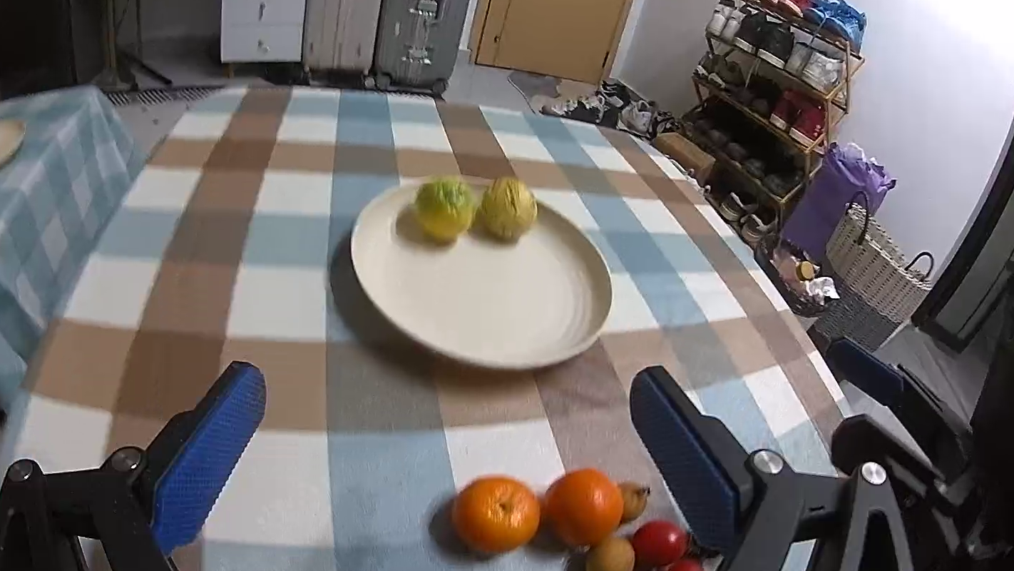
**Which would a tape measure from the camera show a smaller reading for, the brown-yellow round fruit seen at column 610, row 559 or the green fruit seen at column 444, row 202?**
the brown-yellow round fruit

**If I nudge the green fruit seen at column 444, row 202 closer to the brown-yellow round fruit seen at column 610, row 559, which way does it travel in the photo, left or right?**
right

